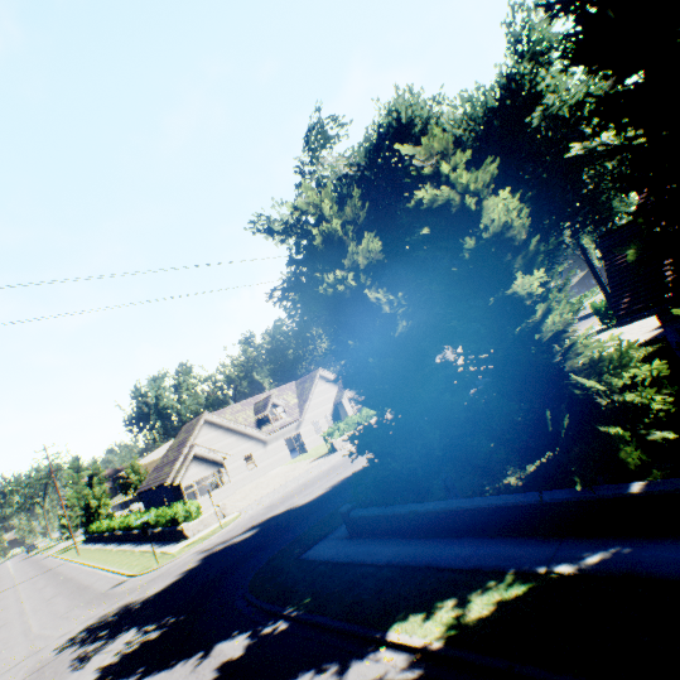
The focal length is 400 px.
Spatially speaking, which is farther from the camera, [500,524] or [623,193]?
[500,524]

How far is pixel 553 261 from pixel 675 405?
9688 millimetres

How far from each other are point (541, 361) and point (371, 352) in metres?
4.48

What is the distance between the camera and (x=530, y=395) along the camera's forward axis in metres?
9.52

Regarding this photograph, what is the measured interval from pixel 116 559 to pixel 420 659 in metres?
29.3

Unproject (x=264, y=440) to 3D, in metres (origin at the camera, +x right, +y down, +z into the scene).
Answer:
(-7.73, 10.14, 40.62)

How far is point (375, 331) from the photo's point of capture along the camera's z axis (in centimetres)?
1136

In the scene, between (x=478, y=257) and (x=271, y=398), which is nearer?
(x=478, y=257)

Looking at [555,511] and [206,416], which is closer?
[555,511]

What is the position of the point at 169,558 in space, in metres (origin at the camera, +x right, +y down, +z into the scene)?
(-9.07, 11.54, 21.27)

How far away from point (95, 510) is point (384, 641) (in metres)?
60.3

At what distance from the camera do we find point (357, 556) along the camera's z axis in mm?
11352

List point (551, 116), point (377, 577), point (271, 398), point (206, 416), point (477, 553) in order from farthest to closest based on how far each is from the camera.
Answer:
point (271, 398) → point (206, 416) → point (551, 116) → point (377, 577) → point (477, 553)

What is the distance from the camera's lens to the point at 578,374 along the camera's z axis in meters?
8.57

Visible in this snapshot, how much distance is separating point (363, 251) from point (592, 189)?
31.3ft

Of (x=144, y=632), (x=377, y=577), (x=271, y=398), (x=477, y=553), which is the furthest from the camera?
(x=271, y=398)

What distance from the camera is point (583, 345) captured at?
8.92m

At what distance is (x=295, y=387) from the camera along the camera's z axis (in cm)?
5022

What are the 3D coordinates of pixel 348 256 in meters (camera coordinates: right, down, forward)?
(0.23, -2.43, 11.73)

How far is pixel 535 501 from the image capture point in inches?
339

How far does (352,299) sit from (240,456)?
31021mm

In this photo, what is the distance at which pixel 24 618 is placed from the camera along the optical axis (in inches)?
896

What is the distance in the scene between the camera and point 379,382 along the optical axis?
12.0 m
